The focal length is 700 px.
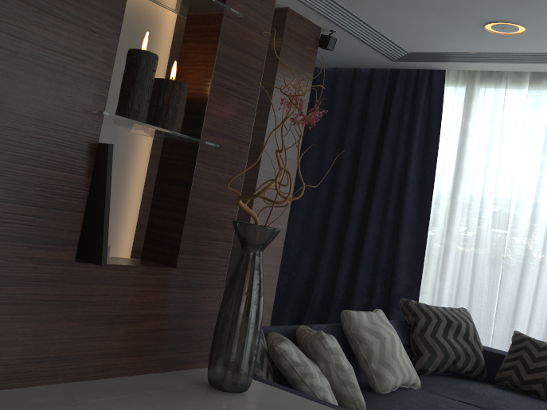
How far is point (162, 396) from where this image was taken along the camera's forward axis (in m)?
1.33

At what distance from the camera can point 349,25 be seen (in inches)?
195

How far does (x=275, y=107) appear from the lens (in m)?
4.79

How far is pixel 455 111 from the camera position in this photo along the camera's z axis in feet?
19.1

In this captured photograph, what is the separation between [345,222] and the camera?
624 cm

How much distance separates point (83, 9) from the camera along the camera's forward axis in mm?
1195

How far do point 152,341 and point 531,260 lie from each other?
14.6 feet

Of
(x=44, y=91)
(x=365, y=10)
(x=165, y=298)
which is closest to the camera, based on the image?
(x=44, y=91)

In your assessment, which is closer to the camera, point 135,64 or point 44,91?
point 44,91

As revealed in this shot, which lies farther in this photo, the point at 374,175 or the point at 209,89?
the point at 374,175

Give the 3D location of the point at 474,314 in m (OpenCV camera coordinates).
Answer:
(1.53, 0.83, 5.55)

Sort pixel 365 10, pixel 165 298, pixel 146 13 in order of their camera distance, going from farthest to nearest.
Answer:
pixel 146 13 → pixel 365 10 → pixel 165 298

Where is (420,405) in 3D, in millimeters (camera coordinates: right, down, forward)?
(730, 998, 3654)

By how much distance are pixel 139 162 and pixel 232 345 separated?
173 centimetres

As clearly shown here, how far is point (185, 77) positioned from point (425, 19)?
3.35 meters

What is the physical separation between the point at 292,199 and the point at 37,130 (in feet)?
1.54

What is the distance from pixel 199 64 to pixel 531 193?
447 centimetres

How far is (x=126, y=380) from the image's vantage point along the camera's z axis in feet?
4.57

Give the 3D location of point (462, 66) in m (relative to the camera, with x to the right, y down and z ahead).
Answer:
(1.50, -1.10, 5.57)

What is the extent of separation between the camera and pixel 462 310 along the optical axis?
4.89 metres

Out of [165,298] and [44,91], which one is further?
[165,298]

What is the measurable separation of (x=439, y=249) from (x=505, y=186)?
0.73m

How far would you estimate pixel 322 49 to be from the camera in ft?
19.0
